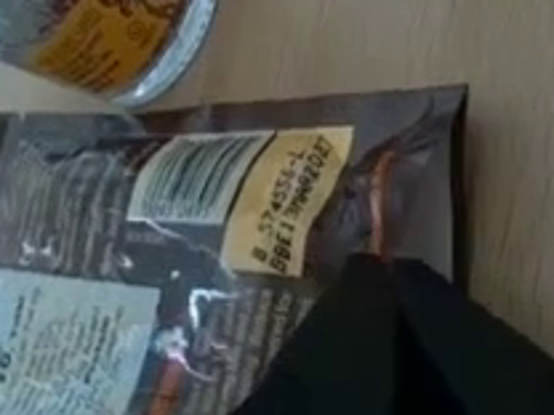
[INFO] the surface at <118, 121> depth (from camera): 17.5 centimetres
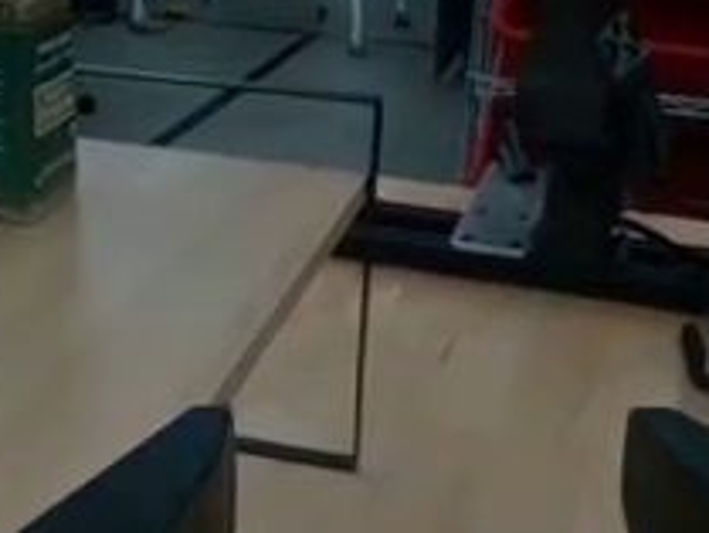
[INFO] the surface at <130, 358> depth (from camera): 31.6 centimetres
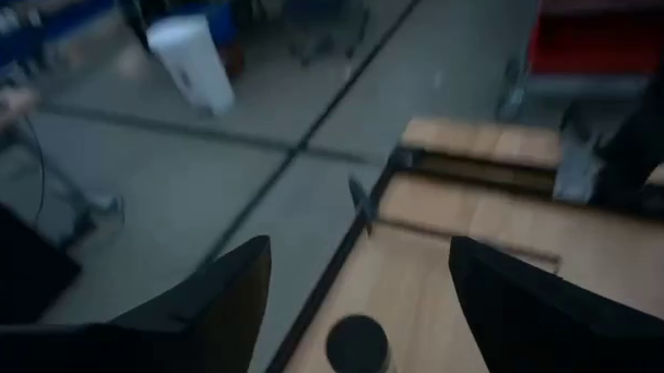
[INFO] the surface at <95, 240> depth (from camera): 199.3 centimetres
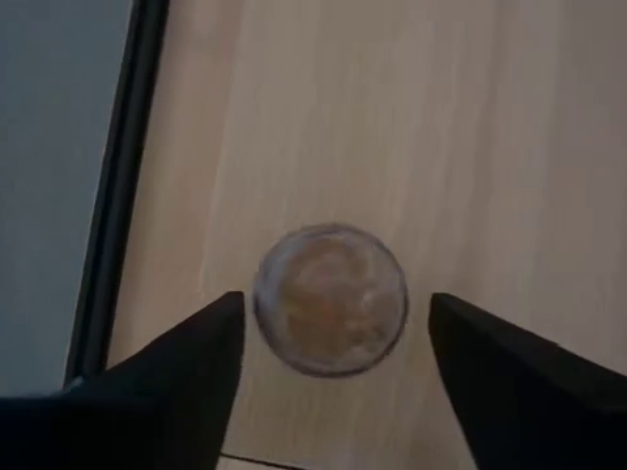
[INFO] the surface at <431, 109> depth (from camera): 16.0 centimetres
